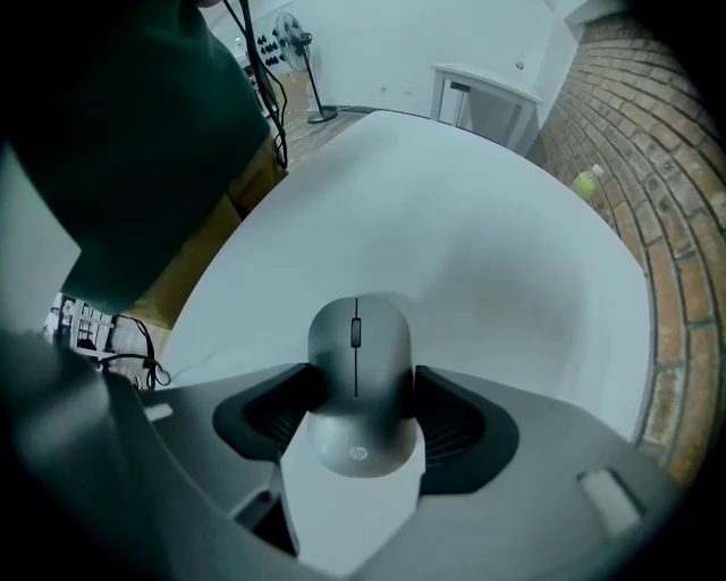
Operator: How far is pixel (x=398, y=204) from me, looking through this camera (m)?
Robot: 0.140
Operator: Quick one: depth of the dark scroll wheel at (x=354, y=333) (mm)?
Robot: 92
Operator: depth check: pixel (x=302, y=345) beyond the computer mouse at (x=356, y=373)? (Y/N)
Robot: Y
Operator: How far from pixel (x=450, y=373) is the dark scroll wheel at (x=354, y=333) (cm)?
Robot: 5.3
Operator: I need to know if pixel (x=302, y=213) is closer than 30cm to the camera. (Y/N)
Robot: Y
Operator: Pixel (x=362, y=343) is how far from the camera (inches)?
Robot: 3.5
